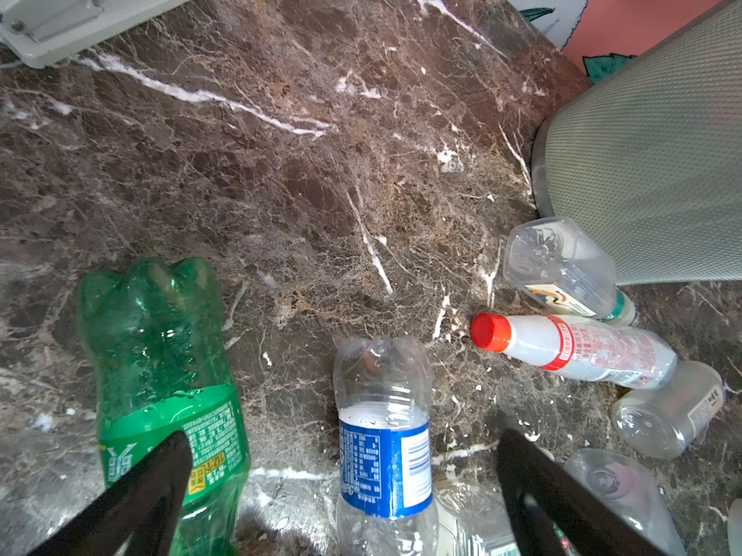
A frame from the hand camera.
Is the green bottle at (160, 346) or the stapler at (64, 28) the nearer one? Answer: The green bottle is closest.
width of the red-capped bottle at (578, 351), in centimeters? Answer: Around 5.2 cm, I'd say.
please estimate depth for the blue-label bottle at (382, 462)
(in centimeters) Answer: Roughly 17.2 cm from the viewpoint.
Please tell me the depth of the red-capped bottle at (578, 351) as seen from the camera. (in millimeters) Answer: Depth: 267 mm.
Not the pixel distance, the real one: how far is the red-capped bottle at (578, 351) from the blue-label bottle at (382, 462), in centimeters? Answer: My estimate is 20.7 cm.
